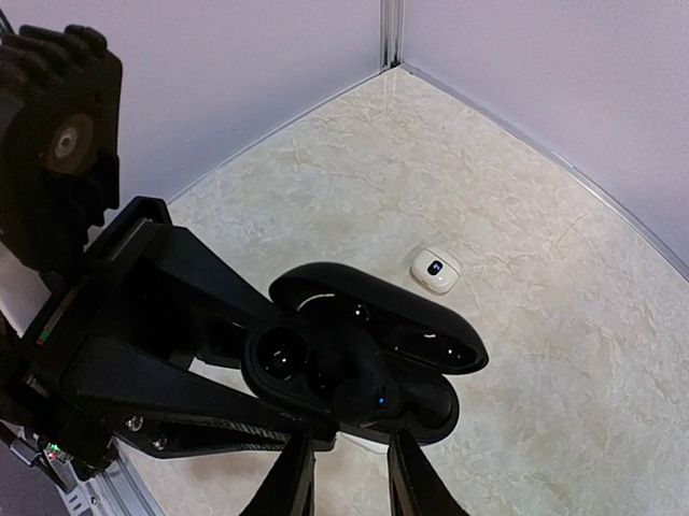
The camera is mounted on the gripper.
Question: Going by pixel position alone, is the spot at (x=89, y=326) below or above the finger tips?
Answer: above

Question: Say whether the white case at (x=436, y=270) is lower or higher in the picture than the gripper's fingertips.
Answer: higher

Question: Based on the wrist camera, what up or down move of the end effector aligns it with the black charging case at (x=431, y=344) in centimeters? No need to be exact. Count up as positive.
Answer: 2

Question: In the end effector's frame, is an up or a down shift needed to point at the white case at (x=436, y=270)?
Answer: down

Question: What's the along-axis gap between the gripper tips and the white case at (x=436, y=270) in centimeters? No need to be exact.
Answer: 29

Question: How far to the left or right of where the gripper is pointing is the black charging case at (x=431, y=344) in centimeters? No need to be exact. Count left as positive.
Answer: -2

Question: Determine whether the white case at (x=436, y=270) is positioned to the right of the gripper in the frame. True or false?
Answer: true

